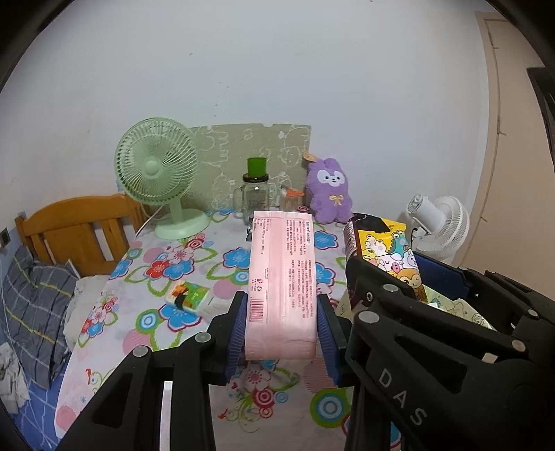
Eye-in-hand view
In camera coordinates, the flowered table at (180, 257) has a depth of 46.7 centimeters.
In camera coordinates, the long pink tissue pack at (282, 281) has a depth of 11.8 centimeters.
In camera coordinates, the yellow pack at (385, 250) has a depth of 13.2 centimeters.
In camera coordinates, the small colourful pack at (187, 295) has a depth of 33.4 centimeters.
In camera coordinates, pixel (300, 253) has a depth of 12.7 centimeters.
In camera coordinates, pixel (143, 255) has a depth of 46.4 centimeters.
